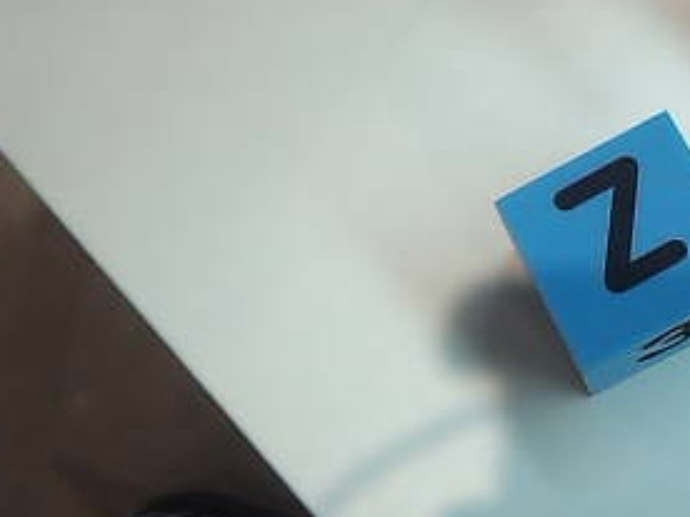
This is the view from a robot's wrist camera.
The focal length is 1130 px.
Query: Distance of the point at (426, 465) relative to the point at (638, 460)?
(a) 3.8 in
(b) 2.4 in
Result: (b) 2.4 in
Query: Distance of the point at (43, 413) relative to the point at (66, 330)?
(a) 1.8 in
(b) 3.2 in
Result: (b) 3.2 in
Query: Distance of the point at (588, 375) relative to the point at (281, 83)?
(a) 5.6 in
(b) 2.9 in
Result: (a) 5.6 in
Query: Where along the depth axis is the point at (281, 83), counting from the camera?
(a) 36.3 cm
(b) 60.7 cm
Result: (a) 36.3 cm
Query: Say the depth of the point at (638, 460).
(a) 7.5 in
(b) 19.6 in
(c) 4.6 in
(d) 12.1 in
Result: (d) 12.1 in
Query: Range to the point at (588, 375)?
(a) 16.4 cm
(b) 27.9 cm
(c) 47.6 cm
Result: (b) 27.9 cm
